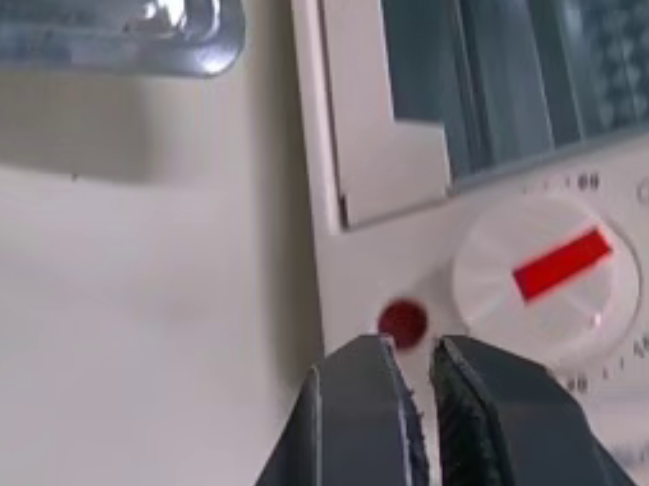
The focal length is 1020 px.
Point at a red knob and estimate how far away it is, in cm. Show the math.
Location: (563, 267)
Opposite edges: (465, 236), (632, 319)
Size in the image = sqrt((632 - 465)**2 + (319 - 236)**2) = 186 px
Real size ~ 4.0 cm
Depth = focal length * real size / size in the image = 1020 * 4.0 / 186 = 21.9 cm
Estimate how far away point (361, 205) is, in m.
0.250
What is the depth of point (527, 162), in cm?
24.3
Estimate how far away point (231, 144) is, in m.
0.294
